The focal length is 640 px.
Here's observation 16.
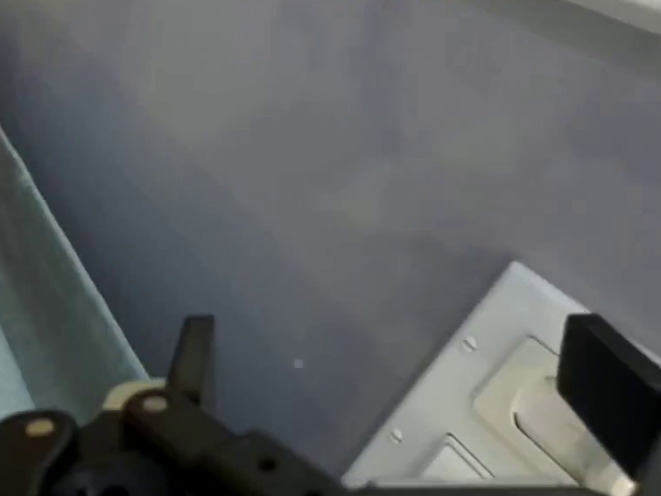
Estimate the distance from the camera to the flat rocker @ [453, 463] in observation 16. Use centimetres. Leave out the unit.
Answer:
23.7
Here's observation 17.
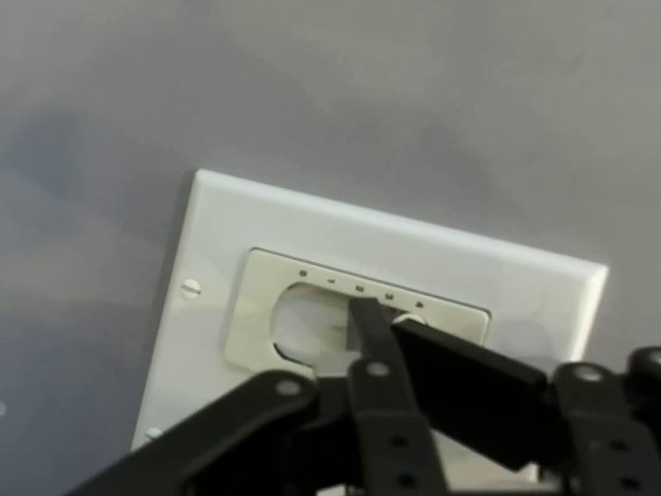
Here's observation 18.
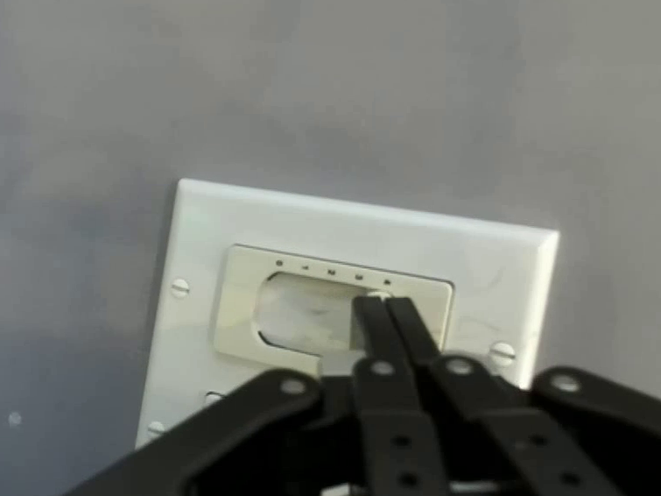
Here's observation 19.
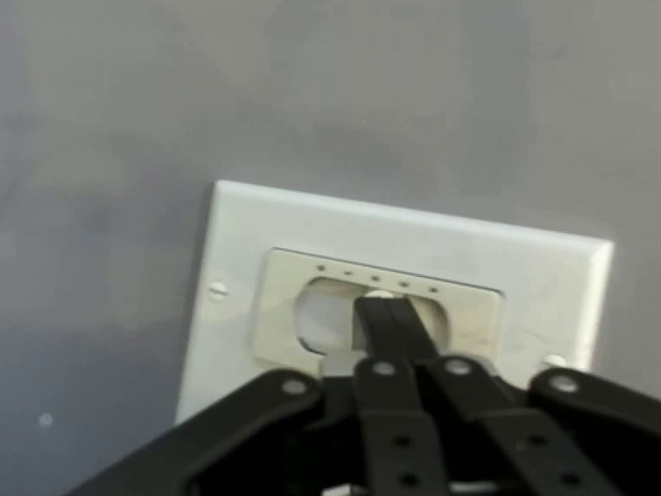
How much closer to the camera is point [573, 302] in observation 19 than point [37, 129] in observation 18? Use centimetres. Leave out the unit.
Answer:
4.9
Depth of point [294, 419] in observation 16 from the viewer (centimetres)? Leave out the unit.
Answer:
29.5
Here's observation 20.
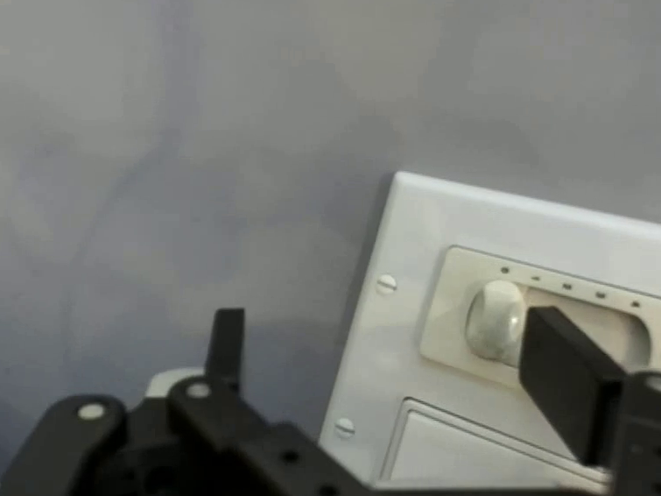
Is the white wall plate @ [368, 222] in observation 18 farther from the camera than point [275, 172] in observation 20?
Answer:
No.
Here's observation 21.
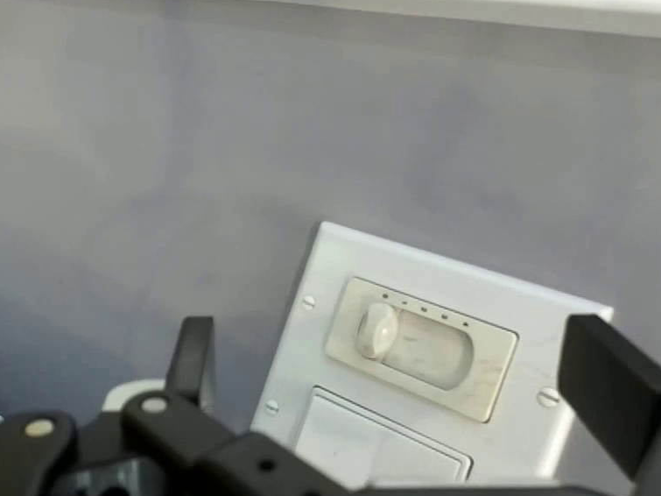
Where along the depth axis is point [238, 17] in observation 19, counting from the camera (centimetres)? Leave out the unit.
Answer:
20.6
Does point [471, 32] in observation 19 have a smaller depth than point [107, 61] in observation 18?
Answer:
Yes.
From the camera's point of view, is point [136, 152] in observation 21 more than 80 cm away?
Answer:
No.
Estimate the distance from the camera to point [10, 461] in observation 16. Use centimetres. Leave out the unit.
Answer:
9.3
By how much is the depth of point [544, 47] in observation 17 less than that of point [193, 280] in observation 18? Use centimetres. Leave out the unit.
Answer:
2.8
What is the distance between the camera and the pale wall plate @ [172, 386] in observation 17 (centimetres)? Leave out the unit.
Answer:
18.8
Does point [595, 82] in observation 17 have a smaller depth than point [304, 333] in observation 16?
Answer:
Yes.
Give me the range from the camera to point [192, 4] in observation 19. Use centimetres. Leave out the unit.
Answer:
21.0
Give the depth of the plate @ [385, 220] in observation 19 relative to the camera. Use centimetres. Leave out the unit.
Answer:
18.8
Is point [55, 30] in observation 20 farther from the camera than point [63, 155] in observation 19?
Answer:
Yes.
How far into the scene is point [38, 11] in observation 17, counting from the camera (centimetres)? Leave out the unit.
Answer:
20.1
